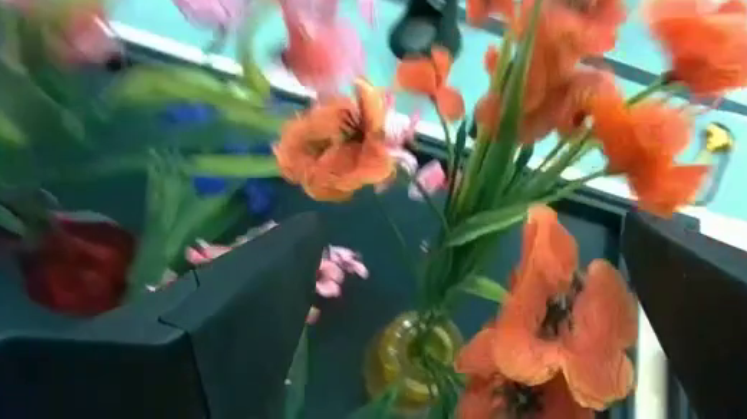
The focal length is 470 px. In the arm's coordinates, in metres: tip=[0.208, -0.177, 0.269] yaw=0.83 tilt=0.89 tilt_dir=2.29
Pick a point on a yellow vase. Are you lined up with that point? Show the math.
Yellow vase: at (407, 359)
Going straight down, the gripper lands at: (416, 345)
Gap right in the image ≈ -0.004 m
Gap up in the image ≈ -0.006 m
Image right, in the arm's axes = (cos(yaw), sin(yaw)) = (cos(0.83), sin(0.83)) = (0.675, 0.738)
Image up, in the arm's axes = (-sin(yaw), cos(yaw)) = (-0.738, 0.675)
Move = gap right × image right + gap up × image up = -0.004 × (0.675, 0.738) + (-0.006) × (-0.738, 0.675) = (0.002, -0.007) m
Target = tip + move = (0.208, -0.177) + (0.002, -0.007) = (0.210, -0.184) m
Distance to move = √(0.002² + (-0.007)²) = 0.007 m
Lined up (within 0.02 m)? 0.007 < 0.02, so yes
